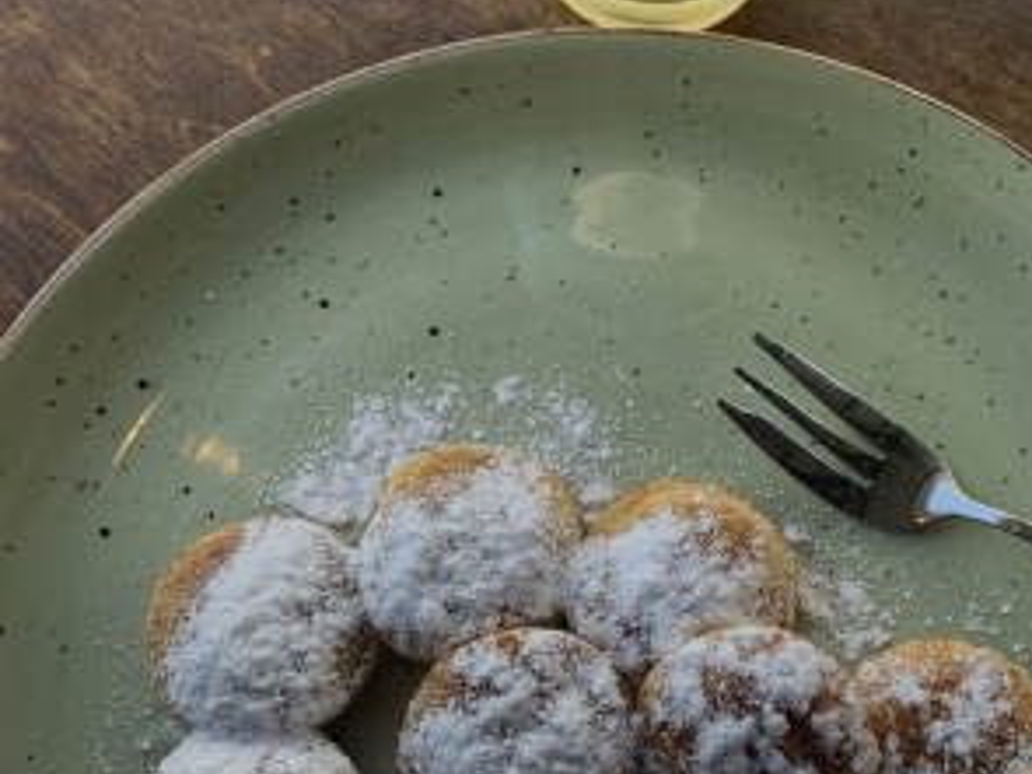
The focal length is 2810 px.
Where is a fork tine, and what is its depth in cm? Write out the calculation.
Location: (799, 460)
Endpoints: (722, 401), (862, 506)
Apparent size = √((862 − 722)² + (506 − 401)²) = 175 px
Real size ≈ 3.4 cm
Depth = focal length × real size ÷ apparent size = 2810 × 3.4 ÷ 175 = 54.6 cm
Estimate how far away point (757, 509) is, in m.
0.549
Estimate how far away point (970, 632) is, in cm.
54.1
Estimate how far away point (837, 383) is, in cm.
55.9
